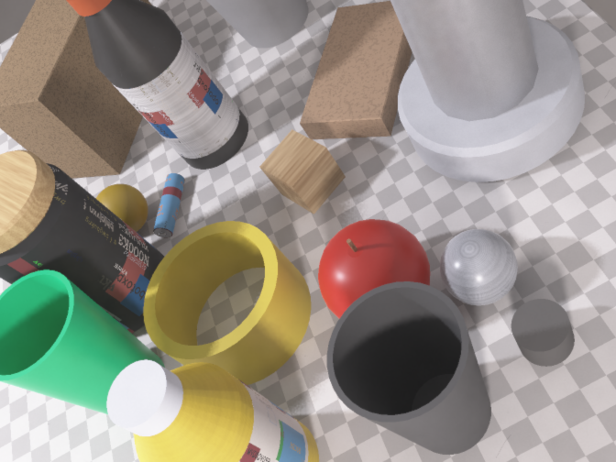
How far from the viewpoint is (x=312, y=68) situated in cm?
57.0

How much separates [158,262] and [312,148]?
134mm

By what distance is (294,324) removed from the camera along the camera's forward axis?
43.4 cm

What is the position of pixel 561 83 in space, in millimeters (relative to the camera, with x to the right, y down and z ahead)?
(151, -88, 417)

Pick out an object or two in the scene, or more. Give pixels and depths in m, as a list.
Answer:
- cylinder (543, 332): 0.359 m
- box (60, 96): 0.547 m
- battery (169, 205): 0.538 m

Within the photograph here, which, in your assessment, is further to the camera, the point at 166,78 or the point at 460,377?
the point at 166,78

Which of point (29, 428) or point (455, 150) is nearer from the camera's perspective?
point (455, 150)

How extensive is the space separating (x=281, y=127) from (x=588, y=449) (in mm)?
320

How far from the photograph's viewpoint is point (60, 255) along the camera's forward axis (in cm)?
42.7

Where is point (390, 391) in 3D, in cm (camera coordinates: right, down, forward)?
(4.3, 8.3, 36.7)

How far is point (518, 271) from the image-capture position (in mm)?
405

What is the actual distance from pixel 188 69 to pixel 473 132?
20.3cm

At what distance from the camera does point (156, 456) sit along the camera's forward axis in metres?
0.320

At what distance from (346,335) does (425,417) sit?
0.185ft

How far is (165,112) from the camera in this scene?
0.506 m

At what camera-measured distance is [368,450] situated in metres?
0.389

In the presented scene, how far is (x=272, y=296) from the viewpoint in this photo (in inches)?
16.15

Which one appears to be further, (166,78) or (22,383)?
(166,78)
